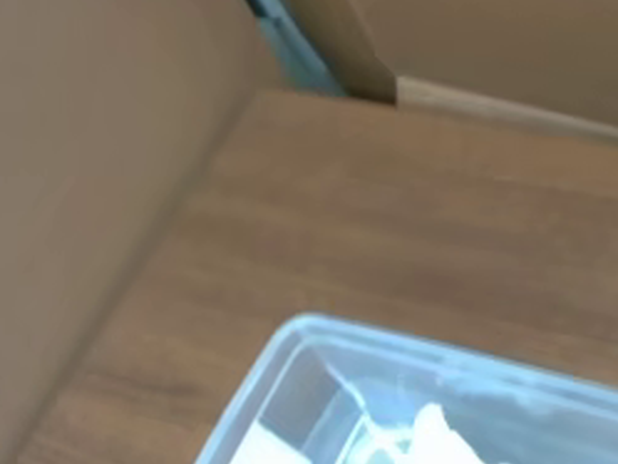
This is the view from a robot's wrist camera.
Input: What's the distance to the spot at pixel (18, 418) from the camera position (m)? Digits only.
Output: 0.593
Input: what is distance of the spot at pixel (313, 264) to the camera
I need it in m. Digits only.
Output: 0.576
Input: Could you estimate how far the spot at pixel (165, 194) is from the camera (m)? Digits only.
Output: 0.662
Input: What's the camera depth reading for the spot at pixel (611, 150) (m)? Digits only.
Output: 0.525
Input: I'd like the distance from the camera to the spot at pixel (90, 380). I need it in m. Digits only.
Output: 0.599
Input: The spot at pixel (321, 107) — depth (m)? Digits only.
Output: 0.664
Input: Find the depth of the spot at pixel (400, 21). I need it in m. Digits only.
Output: 0.629
